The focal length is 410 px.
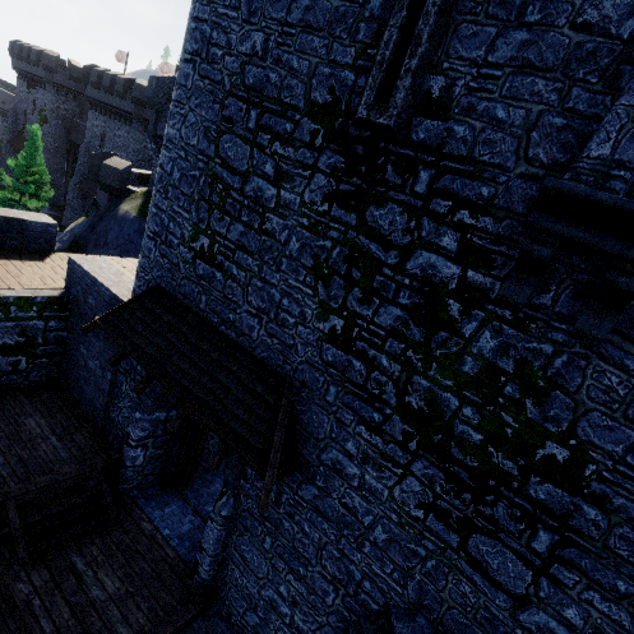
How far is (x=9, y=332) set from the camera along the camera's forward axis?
419 inches

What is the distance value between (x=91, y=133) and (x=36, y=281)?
43.4 metres

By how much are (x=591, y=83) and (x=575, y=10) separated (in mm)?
825

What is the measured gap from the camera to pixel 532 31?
4.95 metres

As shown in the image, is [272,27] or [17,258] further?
[17,258]

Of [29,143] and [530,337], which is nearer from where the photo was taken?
[530,337]

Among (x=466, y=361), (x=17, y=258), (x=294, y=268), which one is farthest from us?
(x=17, y=258)

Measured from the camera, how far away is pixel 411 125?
19.1ft

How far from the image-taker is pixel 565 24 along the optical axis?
476cm

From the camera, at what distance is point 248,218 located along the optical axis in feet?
25.2

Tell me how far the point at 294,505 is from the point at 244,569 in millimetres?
2245

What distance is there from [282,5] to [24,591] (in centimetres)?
1155

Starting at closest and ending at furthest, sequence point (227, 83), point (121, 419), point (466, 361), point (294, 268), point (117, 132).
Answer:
1. point (466, 361)
2. point (294, 268)
3. point (227, 83)
4. point (121, 419)
5. point (117, 132)

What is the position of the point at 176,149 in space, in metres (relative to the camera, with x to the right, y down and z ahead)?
(-2.92, -3.45, 8.74)

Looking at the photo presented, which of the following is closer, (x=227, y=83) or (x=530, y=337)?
(x=530, y=337)

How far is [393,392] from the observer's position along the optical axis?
611cm

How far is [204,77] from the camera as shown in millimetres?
8149

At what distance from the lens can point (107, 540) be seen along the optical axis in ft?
29.8

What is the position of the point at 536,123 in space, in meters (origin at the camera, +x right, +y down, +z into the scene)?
(2.58, -2.26, 4.95)

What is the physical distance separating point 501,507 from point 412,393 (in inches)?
73.7

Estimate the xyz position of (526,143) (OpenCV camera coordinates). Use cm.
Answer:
(250, -205, 502)

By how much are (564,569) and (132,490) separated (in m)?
9.87

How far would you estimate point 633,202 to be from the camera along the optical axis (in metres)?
3.97
